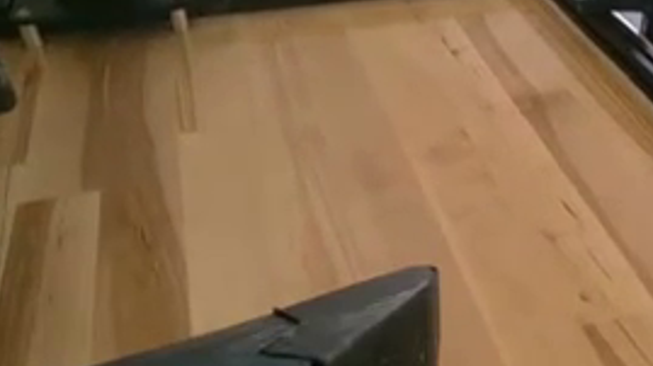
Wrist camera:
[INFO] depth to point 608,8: 60.4 cm
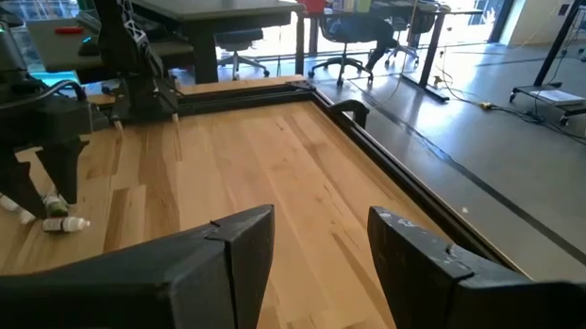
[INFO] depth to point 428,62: 308.8 cm
